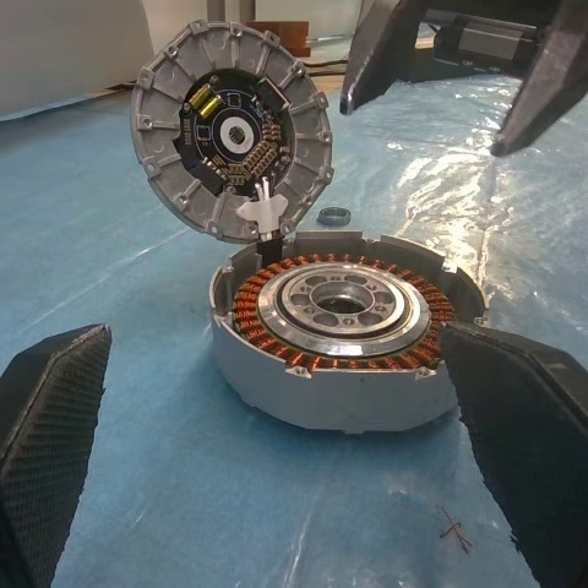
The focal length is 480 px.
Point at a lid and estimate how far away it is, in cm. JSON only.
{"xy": [229, 123], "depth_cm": 20.1}
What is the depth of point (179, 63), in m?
0.186
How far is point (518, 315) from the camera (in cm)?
20.9
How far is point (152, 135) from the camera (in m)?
0.183
